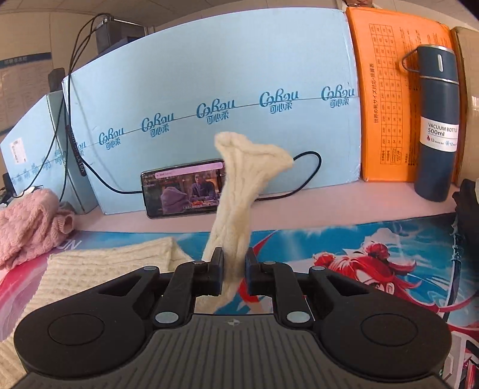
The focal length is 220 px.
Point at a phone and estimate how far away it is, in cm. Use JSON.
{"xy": [183, 189], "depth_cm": 32.7}
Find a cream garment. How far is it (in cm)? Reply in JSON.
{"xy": [57, 280], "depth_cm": 20.4}
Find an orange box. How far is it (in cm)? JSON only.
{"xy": [385, 85], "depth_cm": 24.4}
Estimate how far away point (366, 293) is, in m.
0.066
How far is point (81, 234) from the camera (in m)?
0.339
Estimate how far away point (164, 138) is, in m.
0.312
